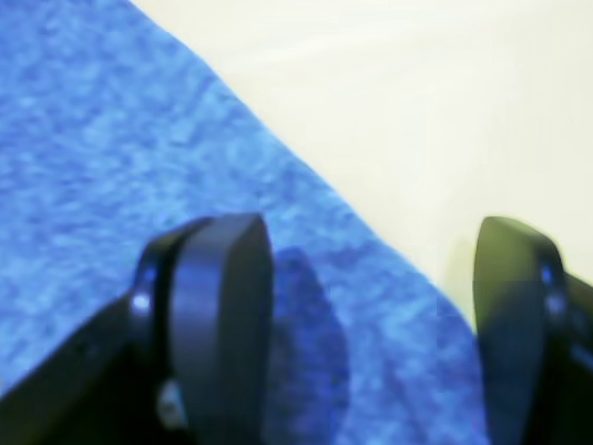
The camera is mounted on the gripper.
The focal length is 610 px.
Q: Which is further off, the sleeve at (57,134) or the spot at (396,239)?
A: It's the sleeve at (57,134).
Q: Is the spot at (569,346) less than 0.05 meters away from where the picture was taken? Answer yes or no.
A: no
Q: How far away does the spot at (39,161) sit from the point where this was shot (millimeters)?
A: Around 175 millimeters.
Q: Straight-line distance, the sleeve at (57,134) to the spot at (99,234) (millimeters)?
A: About 34 millimeters.
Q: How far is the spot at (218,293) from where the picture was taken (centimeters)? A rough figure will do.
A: Roughly 9 centimeters from the viewpoint.
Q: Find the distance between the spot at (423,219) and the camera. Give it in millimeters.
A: About 131 millimeters from the camera.
